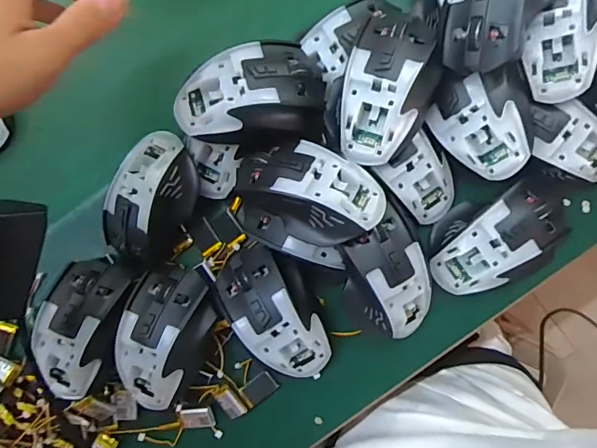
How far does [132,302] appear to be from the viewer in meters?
0.375

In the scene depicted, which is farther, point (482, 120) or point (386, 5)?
point (386, 5)

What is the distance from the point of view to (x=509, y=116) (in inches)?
13.02

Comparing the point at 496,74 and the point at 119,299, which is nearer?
the point at 496,74

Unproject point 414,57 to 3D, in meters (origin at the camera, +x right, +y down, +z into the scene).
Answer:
(0.084, -0.121, 0.328)

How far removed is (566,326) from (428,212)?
0.920 metres

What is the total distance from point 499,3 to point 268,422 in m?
0.376

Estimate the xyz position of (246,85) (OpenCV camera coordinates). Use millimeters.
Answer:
(-38, -103, 339)

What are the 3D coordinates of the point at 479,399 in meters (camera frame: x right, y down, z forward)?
(0.167, 0.162, 0.416)

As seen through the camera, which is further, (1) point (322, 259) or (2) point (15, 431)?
(2) point (15, 431)

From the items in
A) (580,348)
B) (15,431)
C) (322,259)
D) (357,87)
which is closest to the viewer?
(357,87)

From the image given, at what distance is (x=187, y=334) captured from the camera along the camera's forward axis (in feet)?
1.188

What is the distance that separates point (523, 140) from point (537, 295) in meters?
0.819

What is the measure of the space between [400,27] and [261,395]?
0.323 meters

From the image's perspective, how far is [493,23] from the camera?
30.8cm

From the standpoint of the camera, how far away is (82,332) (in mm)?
372

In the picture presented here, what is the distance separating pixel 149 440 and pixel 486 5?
1.459ft

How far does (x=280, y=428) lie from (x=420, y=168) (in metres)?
0.257

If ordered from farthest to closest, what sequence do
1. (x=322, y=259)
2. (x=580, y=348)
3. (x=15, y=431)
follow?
(x=580, y=348) > (x=15, y=431) > (x=322, y=259)

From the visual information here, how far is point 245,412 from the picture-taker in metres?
0.399

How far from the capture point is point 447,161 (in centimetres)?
37.7

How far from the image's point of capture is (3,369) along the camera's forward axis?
1.378 ft

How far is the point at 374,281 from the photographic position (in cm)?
34.0
